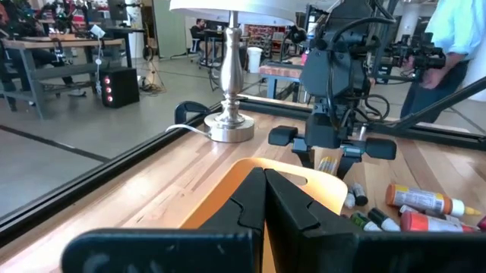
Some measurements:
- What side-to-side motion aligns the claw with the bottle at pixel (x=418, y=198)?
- right: 0.250 m
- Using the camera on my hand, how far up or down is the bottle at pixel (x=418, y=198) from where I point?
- down: 0.154 m
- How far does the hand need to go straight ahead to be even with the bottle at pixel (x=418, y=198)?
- 0.218 m
